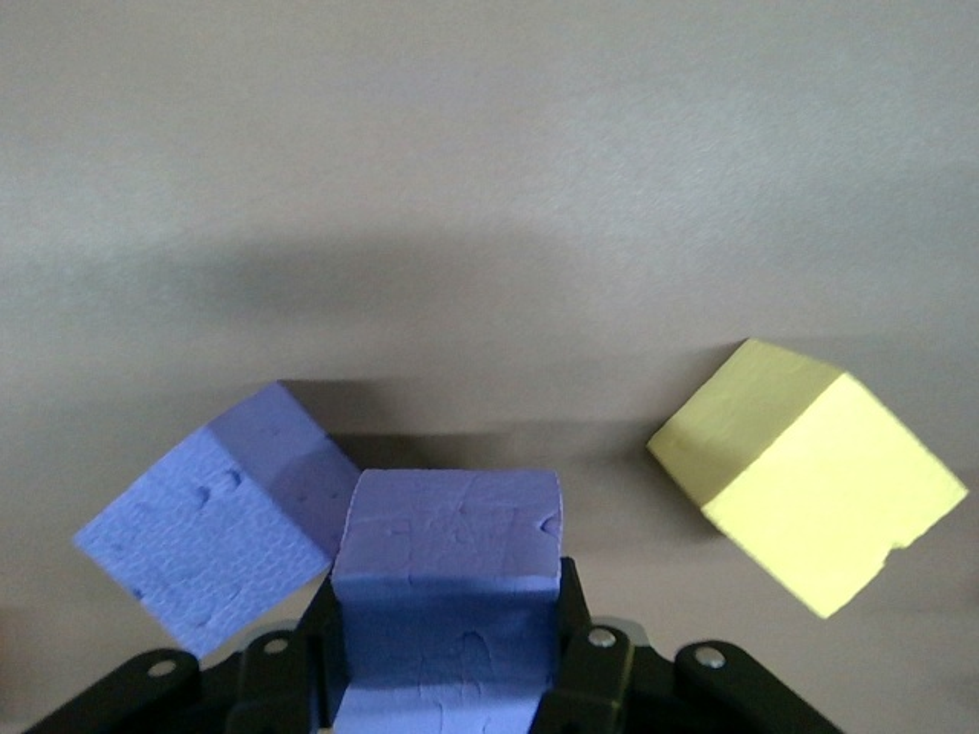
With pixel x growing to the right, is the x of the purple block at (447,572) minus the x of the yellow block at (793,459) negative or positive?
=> negative
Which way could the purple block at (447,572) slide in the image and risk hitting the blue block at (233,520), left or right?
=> left
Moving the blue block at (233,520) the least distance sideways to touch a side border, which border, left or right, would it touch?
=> left
